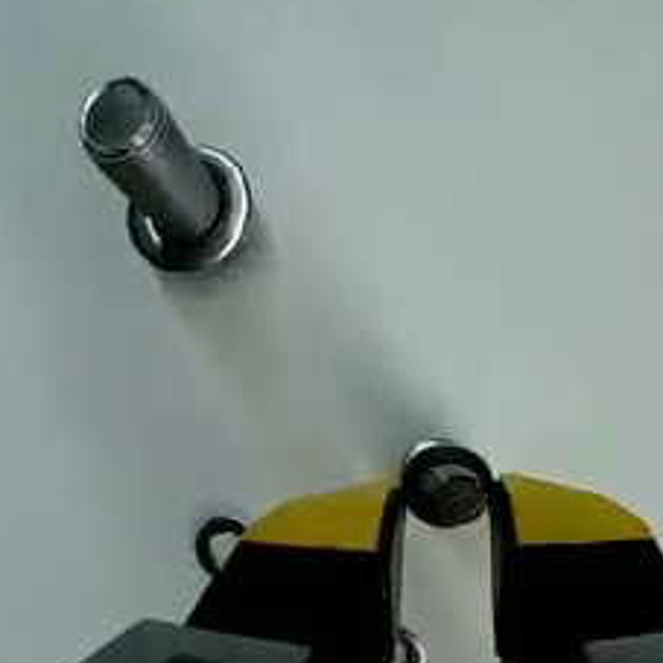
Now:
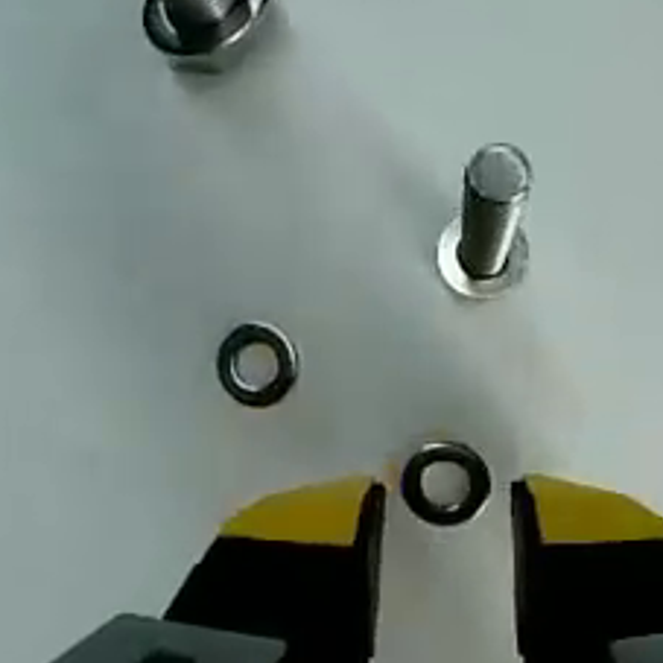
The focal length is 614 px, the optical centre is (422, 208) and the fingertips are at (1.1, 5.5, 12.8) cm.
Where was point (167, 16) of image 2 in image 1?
[153, 229]
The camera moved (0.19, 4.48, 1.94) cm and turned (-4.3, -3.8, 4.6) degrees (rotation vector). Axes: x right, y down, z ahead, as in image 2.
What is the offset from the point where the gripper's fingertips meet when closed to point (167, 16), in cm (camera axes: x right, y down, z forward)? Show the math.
Match in image 1: (153, 229)
Lens distortion: too large to triangulate
Estimated depth ≈ 13.6 cm
Right of the camera ≈ -6.2 cm
Down from the camera ≈ -4.7 cm
Offset = (right, down, depth) - fingertips = (-6.2, -4.7, 13.6) - (1.1, 5.5, 12.8) = (-7.3, -10.2, 0.8) cm
Between the fingers? no
